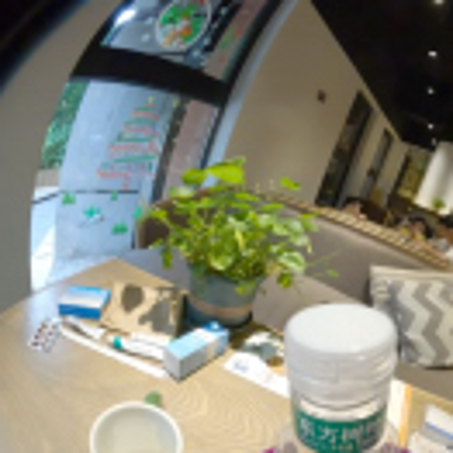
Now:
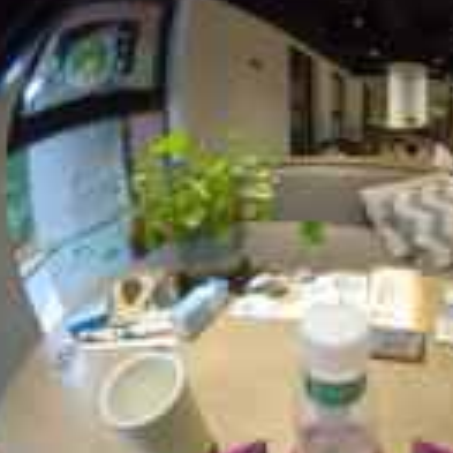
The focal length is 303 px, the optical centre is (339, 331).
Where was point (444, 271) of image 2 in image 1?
[424, 371]
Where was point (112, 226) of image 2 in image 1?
[129, 198]
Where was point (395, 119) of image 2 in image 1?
[424, 197]
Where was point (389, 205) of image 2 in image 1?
[393, 290]
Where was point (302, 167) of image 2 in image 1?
[325, 222]
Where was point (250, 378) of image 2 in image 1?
[230, 445]
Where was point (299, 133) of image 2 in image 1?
[330, 178]
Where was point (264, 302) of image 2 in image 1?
[258, 367]
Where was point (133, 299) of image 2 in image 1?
[131, 307]
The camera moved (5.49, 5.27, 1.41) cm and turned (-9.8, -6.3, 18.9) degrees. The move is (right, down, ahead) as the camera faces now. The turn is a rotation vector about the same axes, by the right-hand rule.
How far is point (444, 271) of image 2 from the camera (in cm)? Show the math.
Same point in image 1: (424, 371)
Lens distortion: too large to triangulate
Depth by eye ≈ 105.3 cm
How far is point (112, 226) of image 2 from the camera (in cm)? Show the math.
Same point in image 1: (129, 198)
Lens distortion: too large to triangulate
Depth by eye ≈ 112.9 cm
